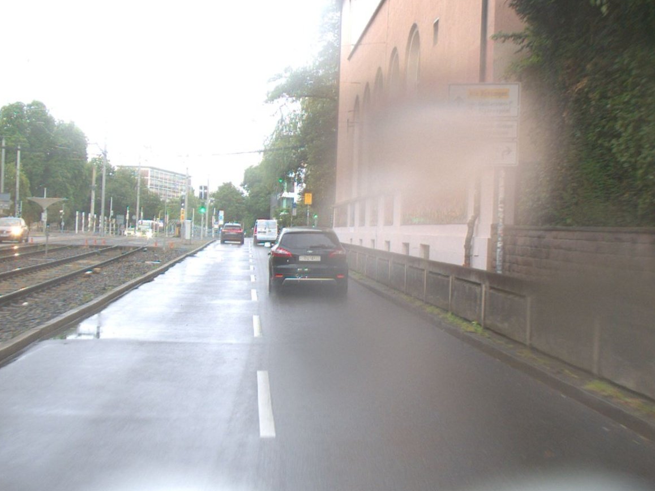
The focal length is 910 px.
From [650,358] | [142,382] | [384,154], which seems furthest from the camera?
[384,154]

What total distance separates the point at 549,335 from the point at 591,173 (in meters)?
5.57

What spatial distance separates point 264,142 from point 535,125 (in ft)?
190

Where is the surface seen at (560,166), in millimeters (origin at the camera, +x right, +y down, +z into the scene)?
(4329, -1398, 16947)

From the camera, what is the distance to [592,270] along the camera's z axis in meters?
14.5

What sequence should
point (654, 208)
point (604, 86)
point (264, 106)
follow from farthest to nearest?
point (264, 106), point (604, 86), point (654, 208)

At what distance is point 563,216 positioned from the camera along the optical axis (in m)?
17.3

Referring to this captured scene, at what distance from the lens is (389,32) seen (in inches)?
1479

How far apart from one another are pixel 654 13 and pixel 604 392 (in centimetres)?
692

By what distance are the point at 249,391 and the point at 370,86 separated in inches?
1414

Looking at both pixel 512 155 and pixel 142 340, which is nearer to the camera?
pixel 142 340

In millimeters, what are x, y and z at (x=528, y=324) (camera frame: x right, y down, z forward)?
(2466, 926, 11229)

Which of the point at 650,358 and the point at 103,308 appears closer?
the point at 650,358

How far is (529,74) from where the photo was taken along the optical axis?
830 inches

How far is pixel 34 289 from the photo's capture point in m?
21.4

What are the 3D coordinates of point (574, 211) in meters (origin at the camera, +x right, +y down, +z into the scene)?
(4.49, -0.59, 16.55)

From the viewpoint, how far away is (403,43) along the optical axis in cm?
3382

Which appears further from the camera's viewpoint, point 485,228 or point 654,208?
point 485,228

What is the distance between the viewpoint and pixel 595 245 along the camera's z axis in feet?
47.4

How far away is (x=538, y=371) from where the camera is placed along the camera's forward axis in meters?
9.78

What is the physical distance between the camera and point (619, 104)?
13.9 metres

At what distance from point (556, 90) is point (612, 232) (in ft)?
12.2

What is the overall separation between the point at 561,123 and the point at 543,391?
29.6ft
